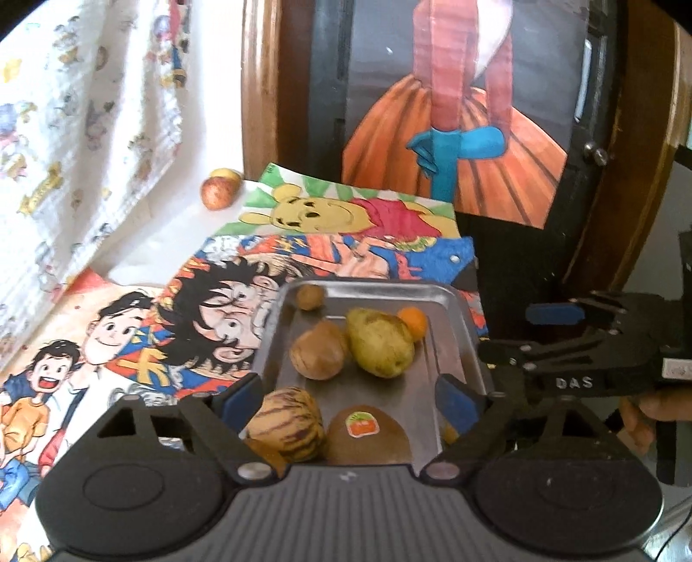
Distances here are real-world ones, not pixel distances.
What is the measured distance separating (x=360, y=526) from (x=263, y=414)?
160mm

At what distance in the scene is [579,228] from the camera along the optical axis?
2.496 feet

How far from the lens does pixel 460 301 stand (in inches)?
13.12

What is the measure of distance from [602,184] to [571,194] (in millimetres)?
109

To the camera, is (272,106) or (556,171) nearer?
(272,106)

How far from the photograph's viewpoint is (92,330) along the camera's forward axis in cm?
28.0

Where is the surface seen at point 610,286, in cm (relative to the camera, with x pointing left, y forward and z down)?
(-66.1, 60.8, -3.3)

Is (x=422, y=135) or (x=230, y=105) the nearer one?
(x=230, y=105)

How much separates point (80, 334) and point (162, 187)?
0.967 ft

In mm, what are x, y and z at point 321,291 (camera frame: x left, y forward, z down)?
(29, 335, -9)

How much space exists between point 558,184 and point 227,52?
0.862m

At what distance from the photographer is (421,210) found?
0.561 meters

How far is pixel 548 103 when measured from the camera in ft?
1.890

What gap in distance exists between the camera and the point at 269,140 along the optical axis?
560 millimetres

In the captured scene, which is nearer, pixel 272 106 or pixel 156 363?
pixel 156 363

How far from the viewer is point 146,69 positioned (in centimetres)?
29.1

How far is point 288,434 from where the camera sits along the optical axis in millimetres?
180

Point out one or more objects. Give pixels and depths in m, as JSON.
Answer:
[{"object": "brown stickered fruit", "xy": [368, 437], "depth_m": 0.177}, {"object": "metal tray", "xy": [465, 342], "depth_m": 0.293}, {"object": "green-yellow pear", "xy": [379, 346], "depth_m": 0.245}]
